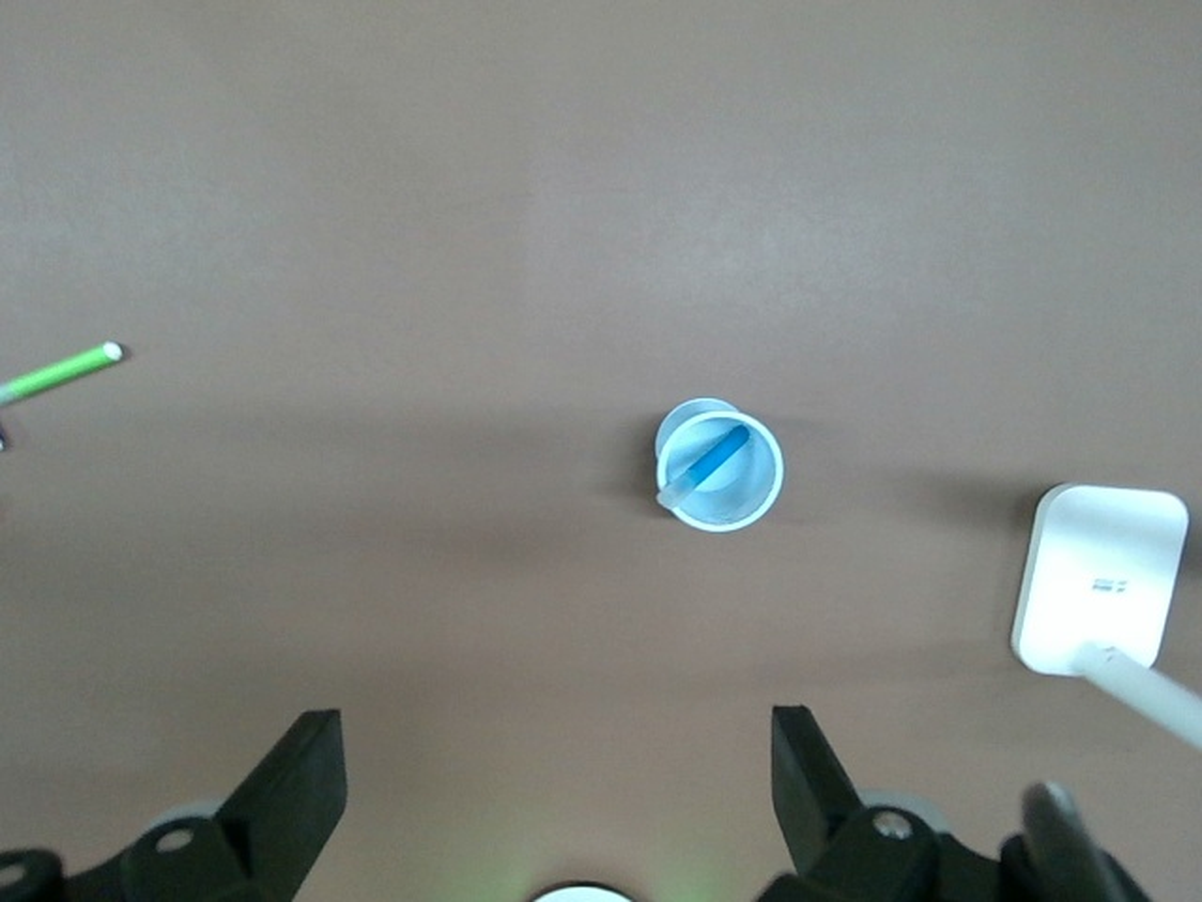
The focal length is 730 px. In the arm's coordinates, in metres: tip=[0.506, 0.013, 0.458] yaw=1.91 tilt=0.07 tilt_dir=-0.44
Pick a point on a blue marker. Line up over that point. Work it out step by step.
Blue marker: at (682, 487)
Spot straight below the gripper: (615, 433)
Gap right in the picture: about 0.053 m
Gap up in the picture: about -0.036 m
Picture right, in the arm's axes = (cos(yaw), sin(yaw)) = (cos(1.91), sin(1.91)) = (-0.333, 0.943)
Picture up, in the arm's axes = (-sin(yaw), cos(yaw)) = (-0.943, -0.333)
Move = gap right * picture right + gap up * picture up = 0.053 * (-0.333, 0.943) + (-0.036) * (-0.943, -0.333) = (0.016, 0.062) m
Target = tip + move = (0.506, 0.013) + (0.016, 0.062) = (0.522, 0.075) m
Length of the move = sqrt(0.016^2 + 0.062^2) = 0.064 m
Lined up to begin with (within 0.02 m)? 0.064 >= 0.02, so no
